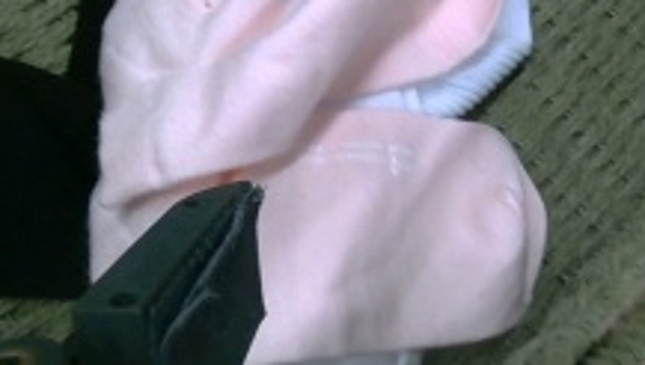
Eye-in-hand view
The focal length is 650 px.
> Depth check: which is nearer the camera, the point at 483,123 or the pink sock at 373,227?
A) the point at 483,123
B) the pink sock at 373,227
B) the pink sock at 373,227
> How far is the point at 72,250 from me, looking through this camera?
A) 45.1 cm
B) 22.6 cm
C) 11.4 cm
B) 22.6 cm
> Distance between the point at 40,72 and the pink sock at 373,227 please
A) 12.0 cm
B) 25.5 cm
C) 54.4 cm
D) 116.0 cm
A) 12.0 cm
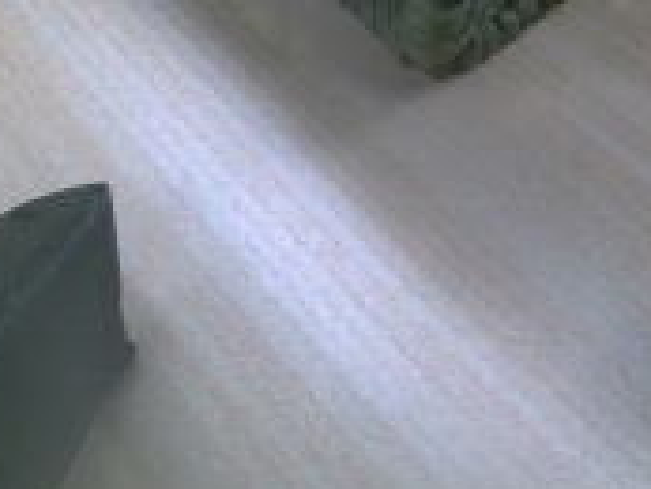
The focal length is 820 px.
> How far is the point at 491,434 from me, looking through this camera?
A) 7.5 cm
B) 11.2 cm
B) 11.2 cm
> Distance between the point at 54,156 and the point at 201,426 please
A) 5.2 cm
B) 3.3 cm
A) 5.2 cm
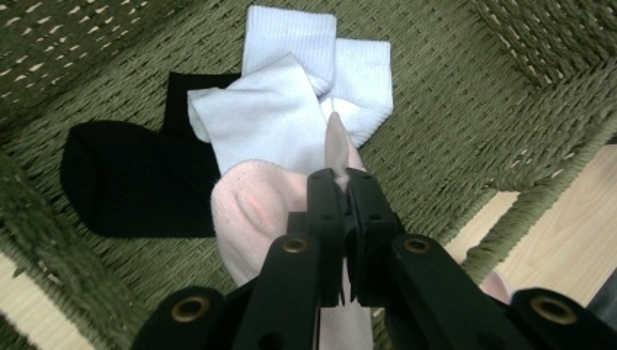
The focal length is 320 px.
> How far is the black sock at 124,175 from me, looking through this camera?
A) 36.2 cm
B) 21.2 cm
B) 21.2 cm
> Distance between the black sock at 124,175 and the white socks at 291,95 please
A) 3.2 cm
B) 12.6 cm
C) 1.6 cm
D) 6.3 cm
B) 12.6 cm
